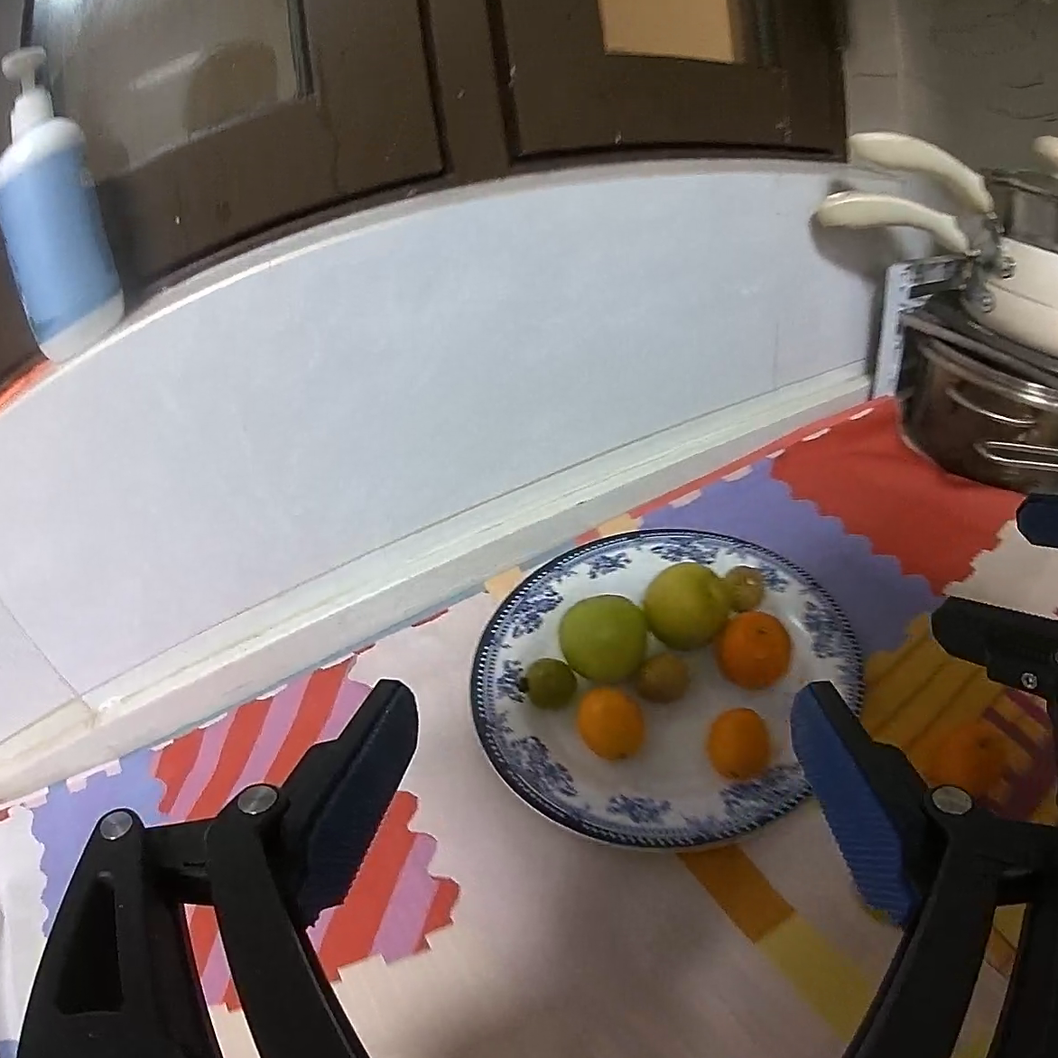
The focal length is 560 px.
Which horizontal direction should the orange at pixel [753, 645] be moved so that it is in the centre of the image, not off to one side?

left

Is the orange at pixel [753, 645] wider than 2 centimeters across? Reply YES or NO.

YES

